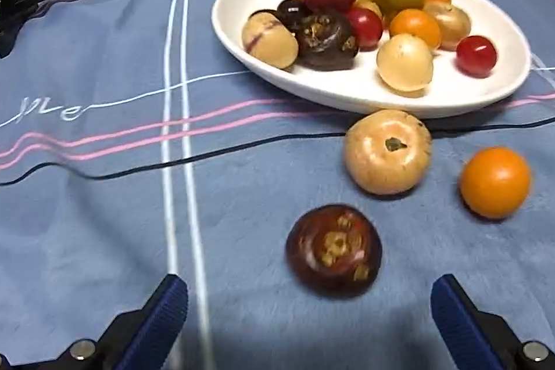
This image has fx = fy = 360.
Should a person facing the camera turn left to look at the tan fruit at 388,151?
yes
Starting at the dark mangosteen in the picture, which horizontal direction leads away from the orange at 495,182, right or left?
left
To shift a digital zoom from framing the orange at 495,182 to framing the dark mangosteen, which horizontal direction must the view pan in the image, left or right?
left
